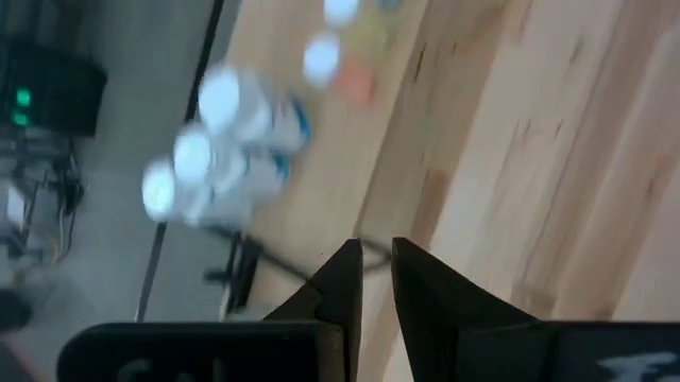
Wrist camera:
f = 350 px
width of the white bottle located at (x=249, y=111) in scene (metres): 0.046
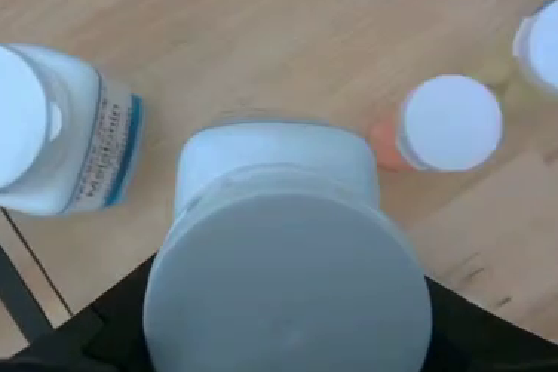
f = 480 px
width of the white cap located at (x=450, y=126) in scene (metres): 0.027
